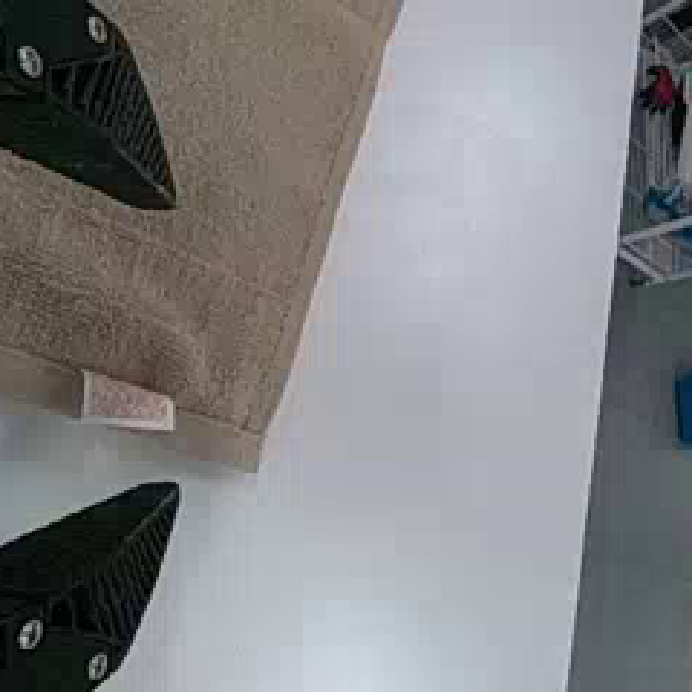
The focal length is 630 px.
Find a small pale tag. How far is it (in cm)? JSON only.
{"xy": [119, 405], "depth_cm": 19.4}
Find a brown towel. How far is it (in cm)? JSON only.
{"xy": [61, 284], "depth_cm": 19.8}
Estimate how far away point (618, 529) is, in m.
1.651
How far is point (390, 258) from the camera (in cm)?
28.8
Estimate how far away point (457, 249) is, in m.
0.314
